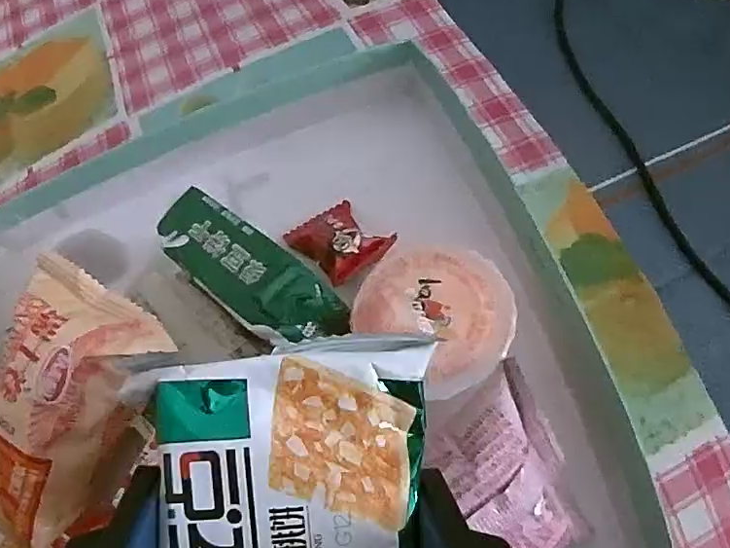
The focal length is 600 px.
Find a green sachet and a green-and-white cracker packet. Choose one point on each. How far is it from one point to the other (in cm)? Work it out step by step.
Green sachet: at (261, 271), depth ≈ 18.0 cm
Green-and-white cracker packet: at (300, 475), depth ≈ 10.9 cm
Gap across the image ≈ 4.5 cm
Depth gap = 18.0 − 10.9 = 7.1 cm
Total distance = √(gap across the image² + depth gap²) = √(4.5² + 7.1²) = 8.4 cm
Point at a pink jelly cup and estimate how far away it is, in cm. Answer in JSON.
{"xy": [436, 310], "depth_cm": 17.0}
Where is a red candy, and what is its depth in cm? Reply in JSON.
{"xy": [339, 241], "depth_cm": 21.2}
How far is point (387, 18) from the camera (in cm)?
27.4
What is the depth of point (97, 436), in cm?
18.8
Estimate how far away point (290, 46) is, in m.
0.28
